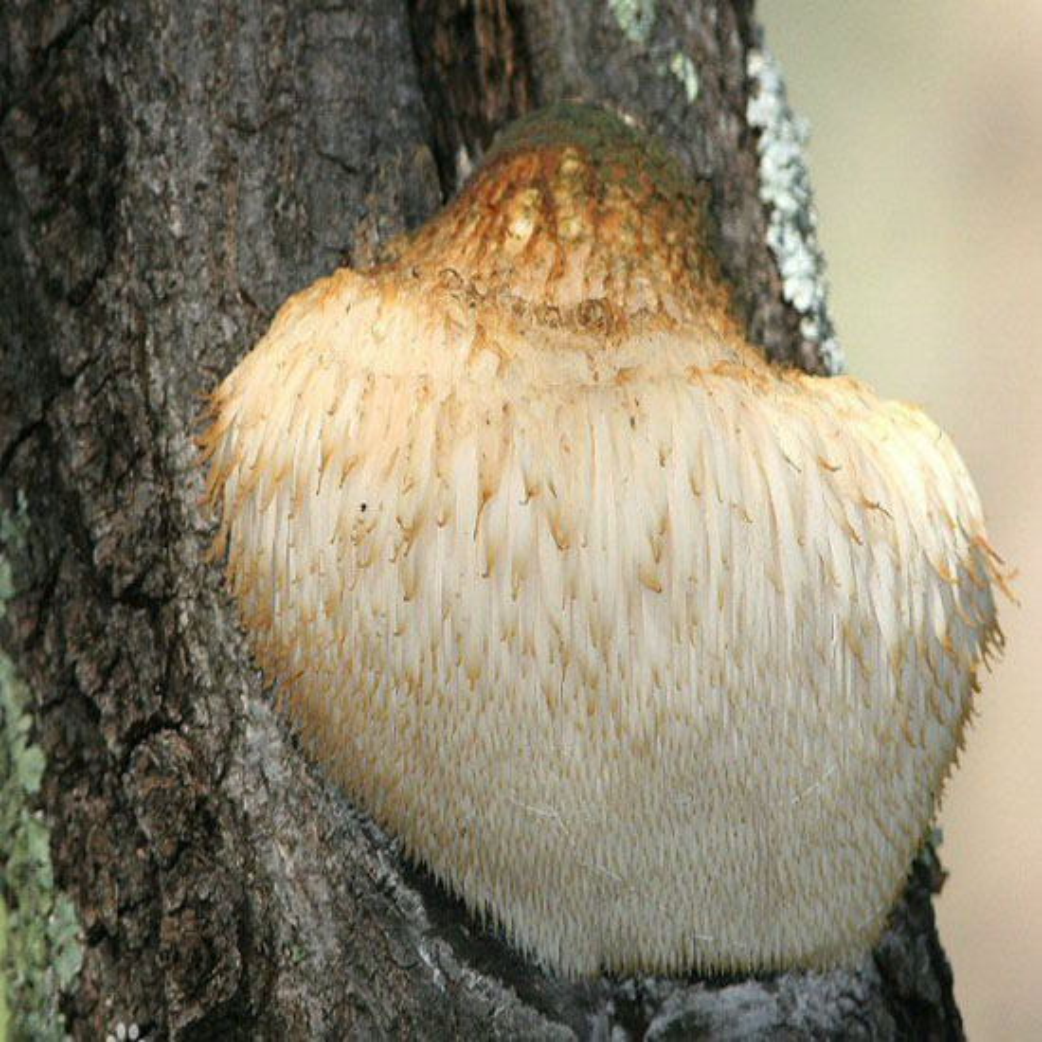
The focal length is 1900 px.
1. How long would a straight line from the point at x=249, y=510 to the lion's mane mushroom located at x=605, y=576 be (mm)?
89 mm
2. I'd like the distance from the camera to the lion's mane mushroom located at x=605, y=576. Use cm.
41.5 cm
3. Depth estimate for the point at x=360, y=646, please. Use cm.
42.9 cm
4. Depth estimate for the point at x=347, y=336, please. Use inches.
17.4 in
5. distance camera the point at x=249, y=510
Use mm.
447 mm
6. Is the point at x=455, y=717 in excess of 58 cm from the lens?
No
